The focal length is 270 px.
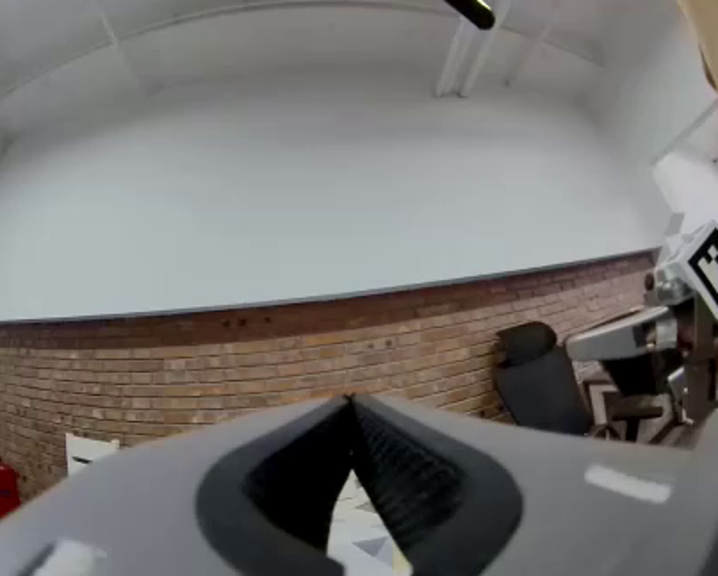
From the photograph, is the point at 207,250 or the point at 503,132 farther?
the point at 503,132

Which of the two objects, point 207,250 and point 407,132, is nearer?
point 207,250

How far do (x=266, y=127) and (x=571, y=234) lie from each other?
6.300 feet

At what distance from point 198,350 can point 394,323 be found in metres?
0.914

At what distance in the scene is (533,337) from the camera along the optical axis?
115.4 centimetres

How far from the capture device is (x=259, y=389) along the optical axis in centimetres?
108.3

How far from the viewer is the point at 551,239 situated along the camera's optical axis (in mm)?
1349

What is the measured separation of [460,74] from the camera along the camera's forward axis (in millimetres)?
1519

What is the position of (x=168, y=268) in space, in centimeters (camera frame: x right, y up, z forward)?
(-85.3, 7.7, 103.0)

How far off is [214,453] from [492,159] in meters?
1.848

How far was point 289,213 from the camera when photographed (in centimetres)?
117.9

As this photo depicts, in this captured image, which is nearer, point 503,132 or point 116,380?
point 116,380

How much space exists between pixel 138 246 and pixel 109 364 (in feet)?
2.009

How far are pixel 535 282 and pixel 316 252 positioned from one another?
124.1cm

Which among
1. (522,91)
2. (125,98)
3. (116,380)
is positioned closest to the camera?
(116,380)

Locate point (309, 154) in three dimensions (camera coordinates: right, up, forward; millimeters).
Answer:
(-258, 708, 1294)

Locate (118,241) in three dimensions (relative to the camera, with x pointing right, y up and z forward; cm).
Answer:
(-119.1, 21.1, 102.1)

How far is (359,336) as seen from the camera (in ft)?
3.967

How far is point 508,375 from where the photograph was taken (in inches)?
42.61

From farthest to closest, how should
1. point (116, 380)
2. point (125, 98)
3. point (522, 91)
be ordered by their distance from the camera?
1. point (522, 91)
2. point (125, 98)
3. point (116, 380)

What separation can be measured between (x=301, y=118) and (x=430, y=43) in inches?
45.41

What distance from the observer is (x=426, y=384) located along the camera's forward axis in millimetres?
1180

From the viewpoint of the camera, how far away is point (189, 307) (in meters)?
1.000
